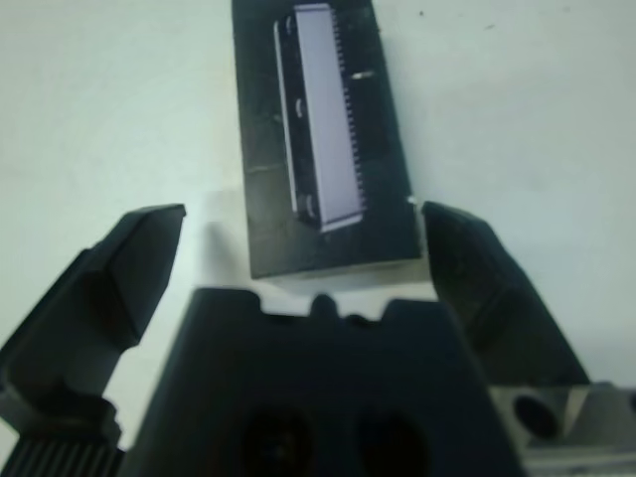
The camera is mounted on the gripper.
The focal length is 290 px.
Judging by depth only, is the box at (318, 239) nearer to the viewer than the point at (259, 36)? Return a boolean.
true

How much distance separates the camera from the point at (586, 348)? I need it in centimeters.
approximately 10.0 centimeters

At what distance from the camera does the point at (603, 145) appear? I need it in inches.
approximately 4.4 inches

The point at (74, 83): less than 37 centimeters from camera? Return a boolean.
true

